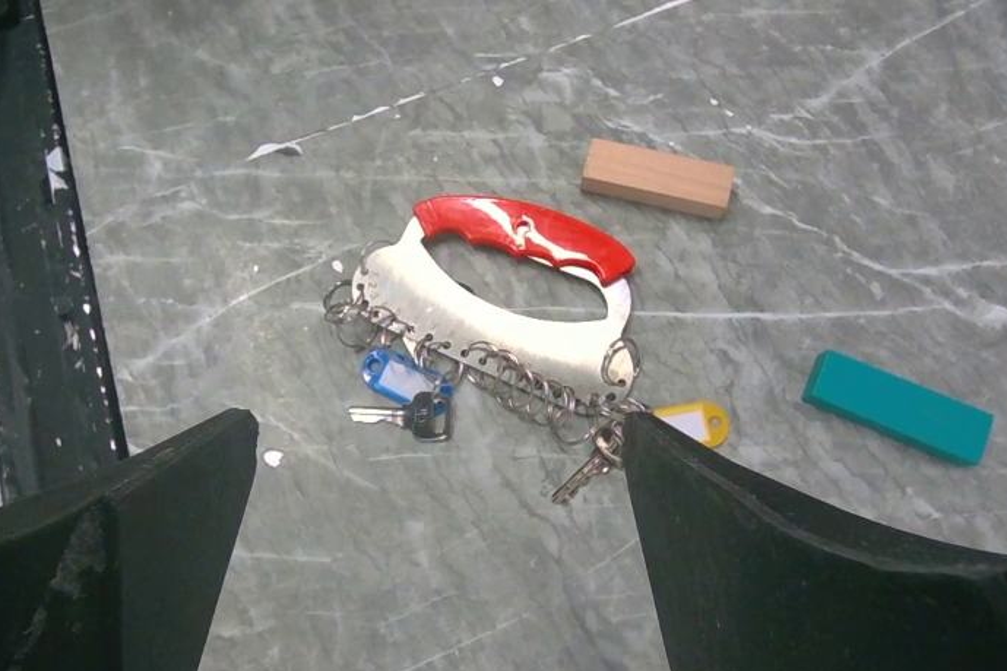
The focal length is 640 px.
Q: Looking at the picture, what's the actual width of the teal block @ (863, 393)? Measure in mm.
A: 28 mm.
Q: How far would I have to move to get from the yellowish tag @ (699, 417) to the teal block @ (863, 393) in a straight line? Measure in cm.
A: 7 cm.
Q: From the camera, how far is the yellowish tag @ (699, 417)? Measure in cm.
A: 31 cm.
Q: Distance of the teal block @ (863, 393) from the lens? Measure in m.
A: 0.29 m.
